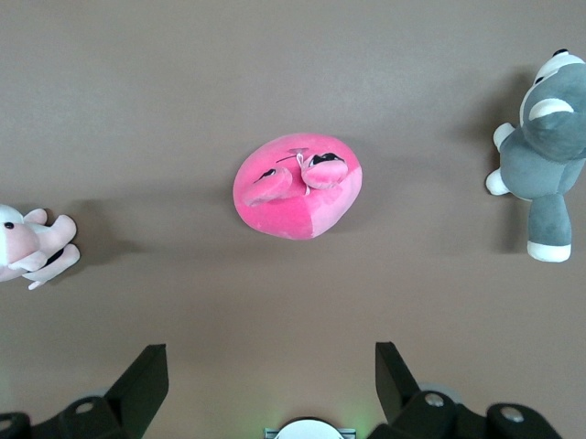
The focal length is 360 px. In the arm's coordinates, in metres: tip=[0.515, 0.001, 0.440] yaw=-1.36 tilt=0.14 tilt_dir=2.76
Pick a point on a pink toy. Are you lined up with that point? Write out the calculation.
Pink toy: pixel (298, 183)
Going straight down, the gripper lands at: (302, 213)
Offset right in the image: about -0.004 m
Offset up in the image: about 0.042 m
Image right, in the arm's axes = (cos(yaw), sin(yaw)) = (cos(-1.36), sin(-1.36)) = (0.209, -0.978)
Image up, in the arm's axes = (-sin(yaw), cos(yaw)) = (0.978, 0.209)
Move = offset right * image right + offset up * image up = -0.004 * (0.209, -0.978) + 0.042 * (0.978, 0.209) = (0.040, 0.013) m
New position = tip + move = (0.515, 0.001) + (0.040, 0.013) = (0.555, 0.014) m
Length of the move = sqrt(0.040^2 + 0.013^2) = 0.042 m
Lined up (within 0.02 m)? 0.042 >= 0.02, so no
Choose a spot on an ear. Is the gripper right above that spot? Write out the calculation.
Ear: pixel (273, 183)
Going straight down, the gripper lands at: (302, 213)
Offset right in the image: about -0.031 m
Offset up in the image: about 0.047 m
Image right, in the arm's axes = (cos(yaw), sin(yaw)) = (cos(-1.36), sin(-1.36)) = (0.209, -0.978)
Image up, in the arm's axes = (-sin(yaw), cos(yaw)) = (0.978, 0.209)
Move = offset right * image right + offset up * image up = -0.031 * (0.209, -0.978) + 0.047 * (0.978, 0.209) = (0.039, 0.040) m
New position = tip + move = (0.515, 0.001) + (0.039, 0.040) = (0.554, 0.041) m
Length of the move = sqrt(0.039^2 + 0.040^2) = 0.056 m
Lined up (within 0.02 m)? 0.056 >= 0.02, so no
